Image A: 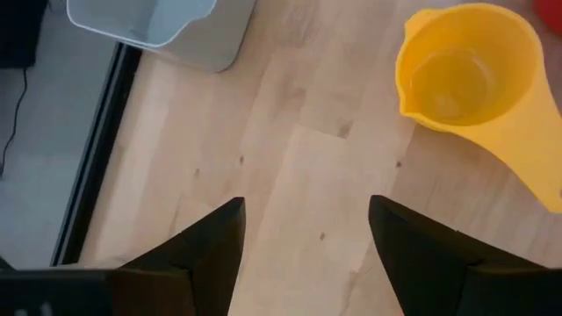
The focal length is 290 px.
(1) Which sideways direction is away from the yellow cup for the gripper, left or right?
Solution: left
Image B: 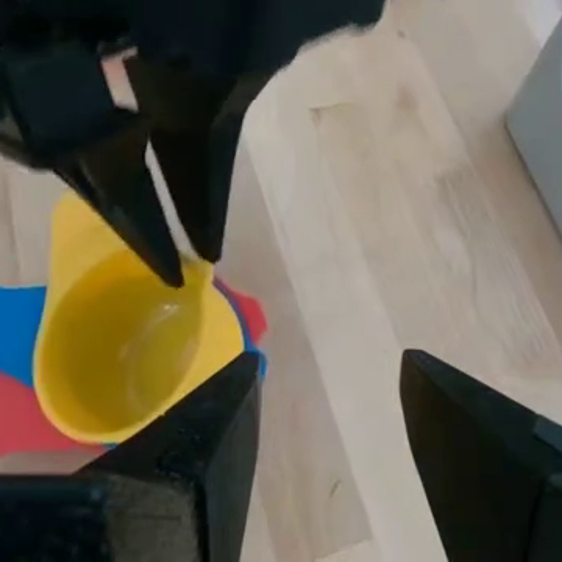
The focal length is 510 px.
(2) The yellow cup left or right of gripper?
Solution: left
